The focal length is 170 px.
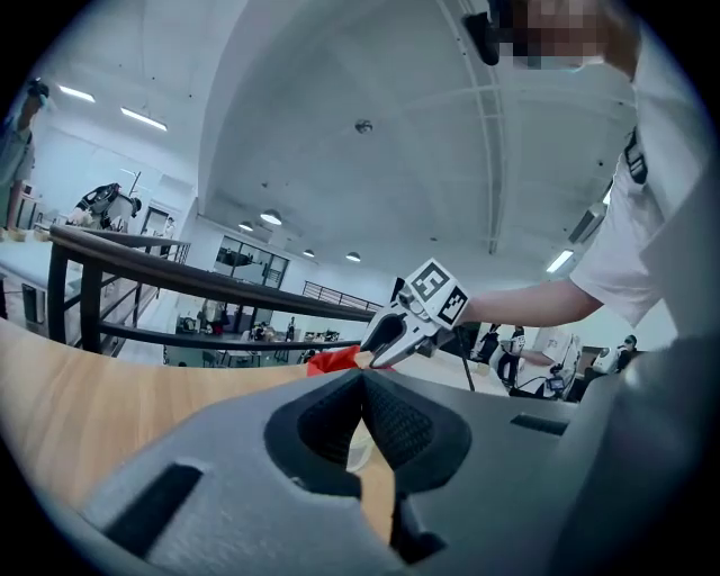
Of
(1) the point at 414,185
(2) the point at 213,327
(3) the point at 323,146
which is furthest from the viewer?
(2) the point at 213,327

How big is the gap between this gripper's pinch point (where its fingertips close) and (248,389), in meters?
0.480

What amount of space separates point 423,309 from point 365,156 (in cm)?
323.8

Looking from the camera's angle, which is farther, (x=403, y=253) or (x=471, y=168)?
(x=403, y=253)

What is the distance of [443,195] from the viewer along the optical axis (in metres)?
2.967

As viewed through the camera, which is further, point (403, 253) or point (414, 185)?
point (403, 253)

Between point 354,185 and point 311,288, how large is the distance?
446.7 cm

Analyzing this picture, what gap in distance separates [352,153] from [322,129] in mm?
652

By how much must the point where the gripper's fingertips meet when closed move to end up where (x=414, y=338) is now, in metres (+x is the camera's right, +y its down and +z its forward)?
(0.077, 0.028, 0.144)

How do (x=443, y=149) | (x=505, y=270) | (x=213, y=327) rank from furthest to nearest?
(x=213, y=327), (x=505, y=270), (x=443, y=149)

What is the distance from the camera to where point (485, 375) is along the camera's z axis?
113.3 centimetres

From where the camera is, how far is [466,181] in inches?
96.58

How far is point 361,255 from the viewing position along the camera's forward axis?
613.5 cm

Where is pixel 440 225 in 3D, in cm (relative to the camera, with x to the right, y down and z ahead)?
(202.8, -154.6, 395.3)

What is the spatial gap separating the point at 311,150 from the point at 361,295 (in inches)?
192.82

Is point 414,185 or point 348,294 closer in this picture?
point 414,185

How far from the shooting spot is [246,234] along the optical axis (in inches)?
224.72

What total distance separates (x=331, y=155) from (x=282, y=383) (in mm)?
3457

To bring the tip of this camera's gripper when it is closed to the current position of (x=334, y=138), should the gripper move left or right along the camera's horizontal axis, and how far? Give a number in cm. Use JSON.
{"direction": "left", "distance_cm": 42.9}

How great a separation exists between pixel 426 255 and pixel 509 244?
234.1 centimetres

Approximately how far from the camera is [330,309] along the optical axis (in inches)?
33.20

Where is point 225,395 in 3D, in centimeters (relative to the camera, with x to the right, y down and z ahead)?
(-34.0, 27.6, 31.8)

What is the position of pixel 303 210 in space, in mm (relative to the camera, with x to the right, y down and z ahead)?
(-1715, -2267, 4720)

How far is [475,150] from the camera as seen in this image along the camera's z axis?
5.992 feet

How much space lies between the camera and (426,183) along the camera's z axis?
9.285 ft

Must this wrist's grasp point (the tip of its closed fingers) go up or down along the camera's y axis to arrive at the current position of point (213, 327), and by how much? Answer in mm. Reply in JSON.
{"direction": "down", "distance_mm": 1569}

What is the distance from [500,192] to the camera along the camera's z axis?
225.0 cm
